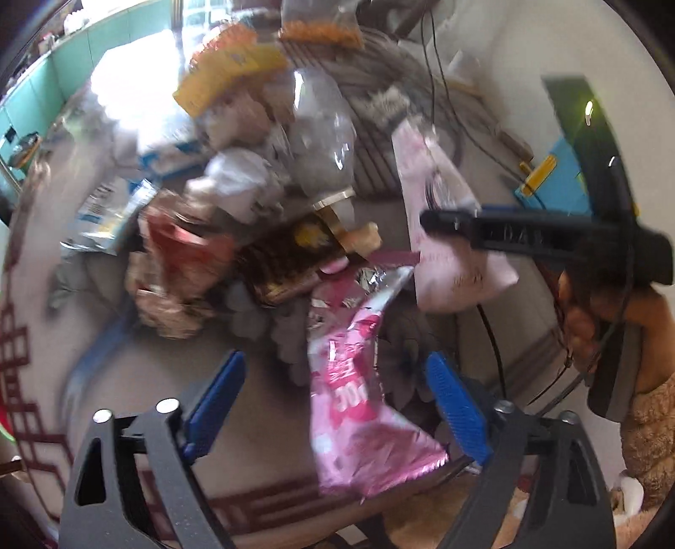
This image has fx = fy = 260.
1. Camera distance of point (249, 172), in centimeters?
Its depth is about 14.0 centimeters.
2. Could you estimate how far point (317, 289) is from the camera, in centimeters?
Close to 16.4 centimeters.
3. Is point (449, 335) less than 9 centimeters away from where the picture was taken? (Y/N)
N
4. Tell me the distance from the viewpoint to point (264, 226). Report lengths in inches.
The camera is 6.1 inches from point (264, 226).
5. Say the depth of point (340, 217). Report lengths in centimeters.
17.2 centimeters, roughly.
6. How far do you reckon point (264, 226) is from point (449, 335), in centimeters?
16.2 centimeters
